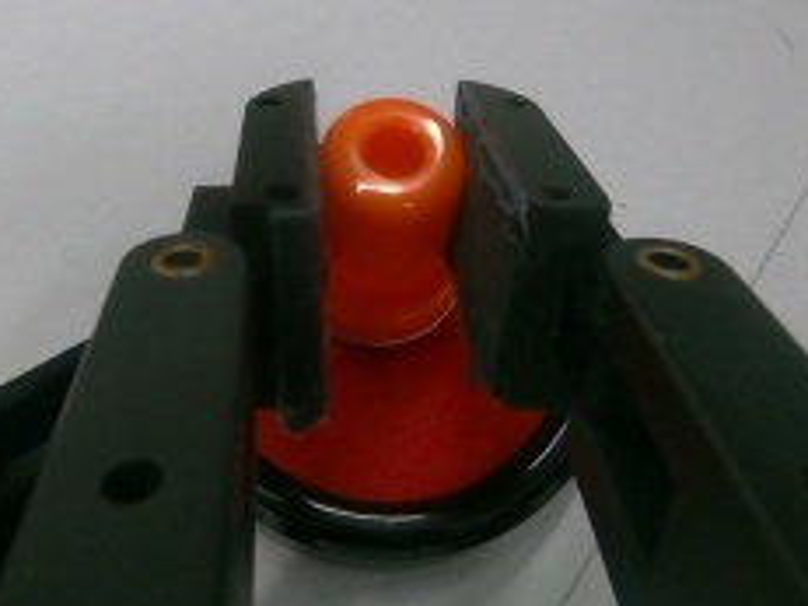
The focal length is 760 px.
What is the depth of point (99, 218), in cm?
13.7
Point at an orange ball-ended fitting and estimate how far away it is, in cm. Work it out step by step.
Location: (390, 145)
Endpoints: (395, 99), (395, 341)
Apparent size = 341 - 99 = 242 px
Real size: about 3.2 cm
Depth = focal length * real size / apparent size = 760 * 3.2 / 242 = 10.0 cm
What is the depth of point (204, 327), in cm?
6.3
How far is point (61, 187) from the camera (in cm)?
14.1
